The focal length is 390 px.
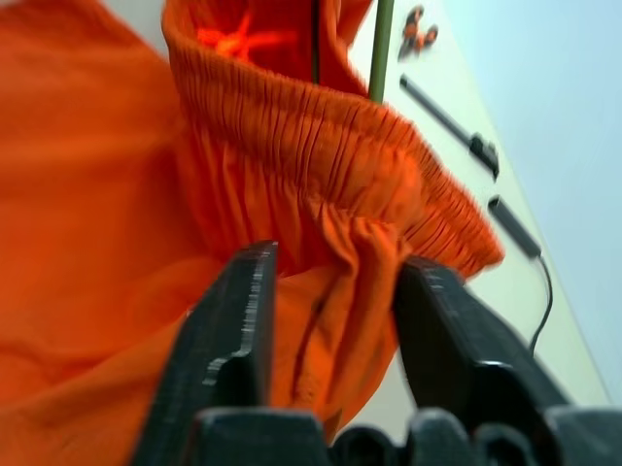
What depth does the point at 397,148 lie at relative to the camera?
0.356 feet

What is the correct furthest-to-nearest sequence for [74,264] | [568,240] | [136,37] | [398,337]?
[568,240] → [136,37] → [74,264] → [398,337]

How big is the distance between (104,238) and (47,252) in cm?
2.4

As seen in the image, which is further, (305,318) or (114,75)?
(114,75)

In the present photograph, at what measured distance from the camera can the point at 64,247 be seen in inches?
6.81

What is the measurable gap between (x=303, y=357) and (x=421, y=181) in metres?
0.058

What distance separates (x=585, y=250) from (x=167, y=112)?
58.2cm

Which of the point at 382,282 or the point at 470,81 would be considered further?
the point at 470,81

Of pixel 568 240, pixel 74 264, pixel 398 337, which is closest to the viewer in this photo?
pixel 398 337

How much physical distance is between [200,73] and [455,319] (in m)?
0.105

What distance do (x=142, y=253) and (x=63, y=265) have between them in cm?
3.3

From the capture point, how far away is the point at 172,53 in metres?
0.128

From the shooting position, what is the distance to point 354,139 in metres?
0.105

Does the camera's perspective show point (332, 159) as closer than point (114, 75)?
Yes

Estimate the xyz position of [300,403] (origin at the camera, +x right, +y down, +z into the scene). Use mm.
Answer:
(-1, 39, 87)

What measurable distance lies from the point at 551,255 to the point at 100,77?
0.613 meters

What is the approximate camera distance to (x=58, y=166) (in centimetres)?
17.6

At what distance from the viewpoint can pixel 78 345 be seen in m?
0.152

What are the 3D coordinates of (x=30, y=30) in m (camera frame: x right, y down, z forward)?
(-0.151, -0.111, 0.209)

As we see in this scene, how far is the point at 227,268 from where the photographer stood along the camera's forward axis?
83 millimetres

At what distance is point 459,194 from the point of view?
0.111 m

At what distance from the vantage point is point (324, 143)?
106 mm

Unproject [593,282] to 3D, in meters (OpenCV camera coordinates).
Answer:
(0.402, 0.070, 0.532)
